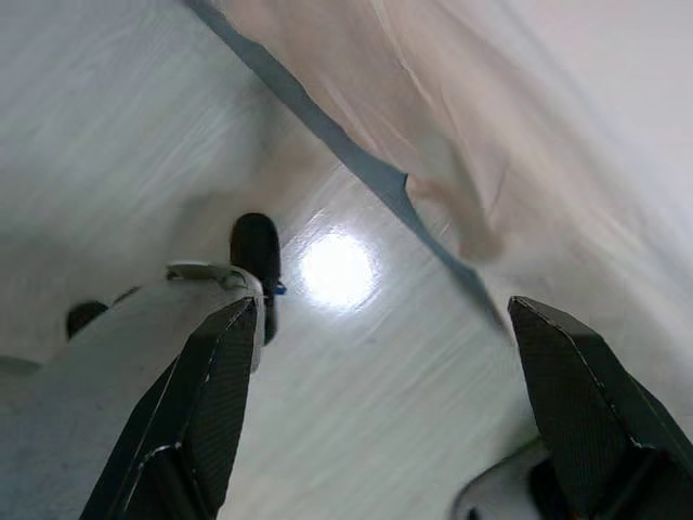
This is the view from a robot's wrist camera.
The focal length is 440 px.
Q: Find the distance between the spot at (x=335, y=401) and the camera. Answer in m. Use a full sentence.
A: The distance from the camera to the spot at (x=335, y=401) is 0.712 metres.
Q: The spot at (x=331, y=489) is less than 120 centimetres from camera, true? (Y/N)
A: Y
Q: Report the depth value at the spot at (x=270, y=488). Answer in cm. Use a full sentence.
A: The range from the camera to the spot at (x=270, y=488) is 72.1 centimetres.
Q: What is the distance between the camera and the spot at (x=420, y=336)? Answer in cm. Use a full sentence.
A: In this image, the depth of the spot at (x=420, y=336) is roughly 70.9 centimetres.
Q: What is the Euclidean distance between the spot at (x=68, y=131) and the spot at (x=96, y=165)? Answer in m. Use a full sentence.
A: The distance of the spot at (x=68, y=131) from the spot at (x=96, y=165) is about 0.056 metres.
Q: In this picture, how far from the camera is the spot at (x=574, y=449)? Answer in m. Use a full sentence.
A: The spot at (x=574, y=449) is at a depth of 0.084 metres.
